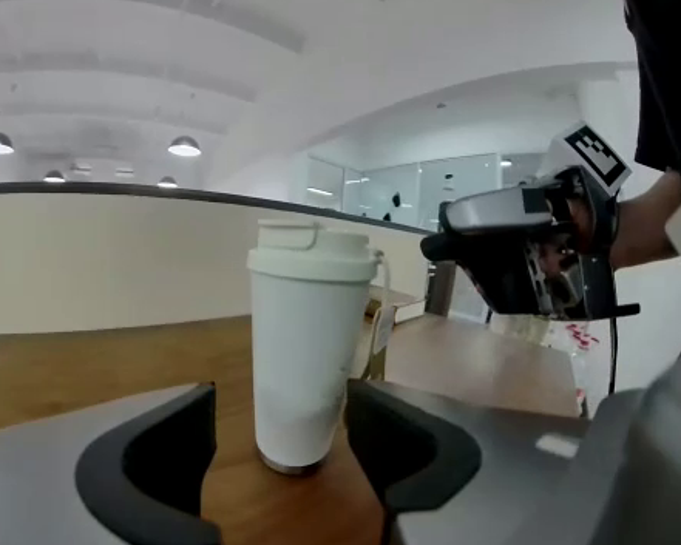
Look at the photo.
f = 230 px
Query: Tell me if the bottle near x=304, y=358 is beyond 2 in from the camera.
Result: yes
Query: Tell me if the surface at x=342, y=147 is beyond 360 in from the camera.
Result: no
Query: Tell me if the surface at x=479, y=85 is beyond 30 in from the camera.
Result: yes
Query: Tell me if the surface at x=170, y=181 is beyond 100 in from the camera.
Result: yes
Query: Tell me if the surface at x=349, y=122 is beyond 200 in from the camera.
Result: no
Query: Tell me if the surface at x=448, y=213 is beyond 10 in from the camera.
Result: no
